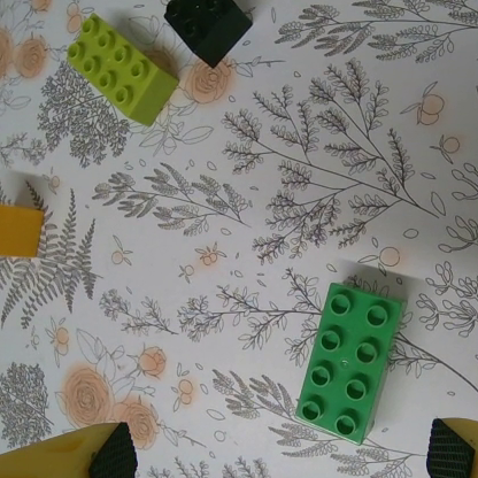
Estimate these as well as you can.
- TCP approach distance the dark green brick at x=351, y=360 (millimetres): 87
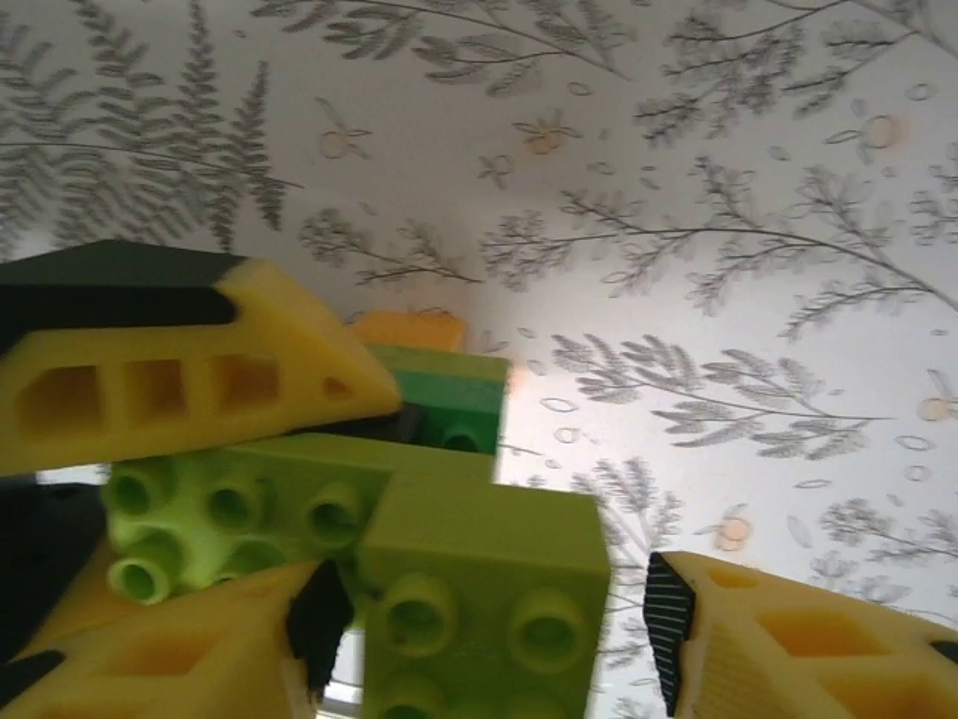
- TCP approach distance the dark green brick at x=449, y=405 (millimetres): 30
